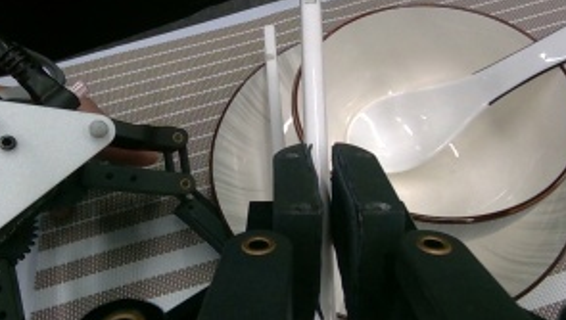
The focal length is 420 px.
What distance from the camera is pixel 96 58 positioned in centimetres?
32.3

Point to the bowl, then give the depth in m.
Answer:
(495,117), 0.199 m

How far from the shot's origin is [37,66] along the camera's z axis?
13.7cm

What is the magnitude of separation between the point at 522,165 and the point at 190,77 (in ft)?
0.709

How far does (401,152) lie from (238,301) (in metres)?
0.162

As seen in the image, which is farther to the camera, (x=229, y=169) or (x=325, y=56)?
(x=229, y=169)

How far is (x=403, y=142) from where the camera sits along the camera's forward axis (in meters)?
0.206

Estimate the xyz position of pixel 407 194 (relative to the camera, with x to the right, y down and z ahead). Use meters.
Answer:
(0.065, 0.018, 0.218)

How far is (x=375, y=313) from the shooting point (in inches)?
3.07

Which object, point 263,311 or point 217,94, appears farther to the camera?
point 217,94

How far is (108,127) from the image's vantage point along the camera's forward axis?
0.126m

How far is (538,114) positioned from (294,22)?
192mm

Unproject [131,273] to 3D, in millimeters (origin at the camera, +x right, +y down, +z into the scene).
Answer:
(-80, 60, 223)

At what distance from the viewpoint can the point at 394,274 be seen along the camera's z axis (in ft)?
0.250

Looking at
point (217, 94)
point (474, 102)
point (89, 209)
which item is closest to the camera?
point (474, 102)

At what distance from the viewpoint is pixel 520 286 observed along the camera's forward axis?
0.546 feet

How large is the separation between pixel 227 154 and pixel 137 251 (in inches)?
2.88

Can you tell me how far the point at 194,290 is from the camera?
21.3 cm
